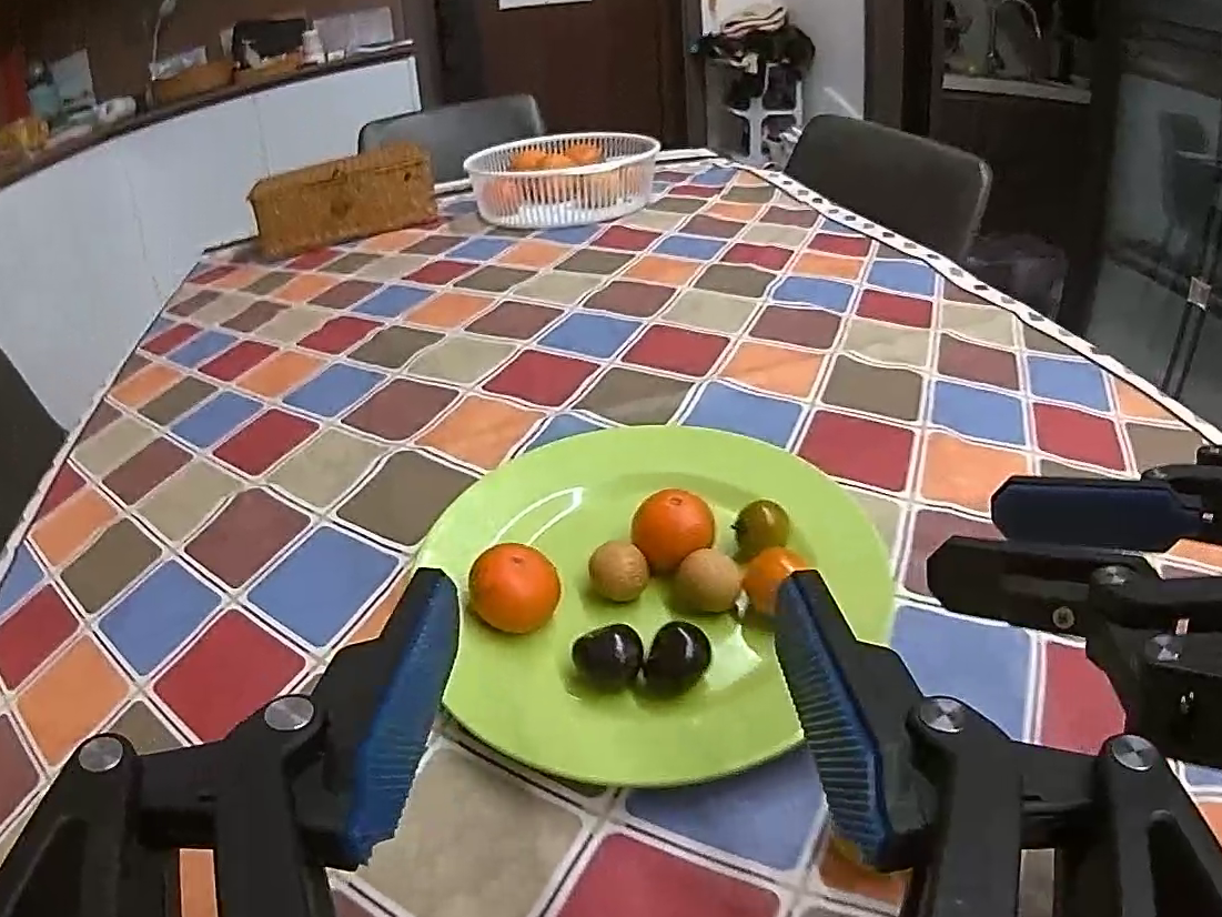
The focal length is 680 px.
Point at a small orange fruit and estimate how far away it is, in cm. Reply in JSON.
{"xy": [515, 588], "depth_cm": 27.9}
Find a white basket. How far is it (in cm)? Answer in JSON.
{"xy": [608, 188], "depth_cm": 83.6}
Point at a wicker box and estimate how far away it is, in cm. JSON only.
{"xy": [367, 193], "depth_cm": 83.9}
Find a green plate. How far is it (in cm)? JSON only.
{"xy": [565, 499], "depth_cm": 36.2}
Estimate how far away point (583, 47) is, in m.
2.181
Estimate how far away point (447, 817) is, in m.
0.220
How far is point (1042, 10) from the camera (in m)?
2.223
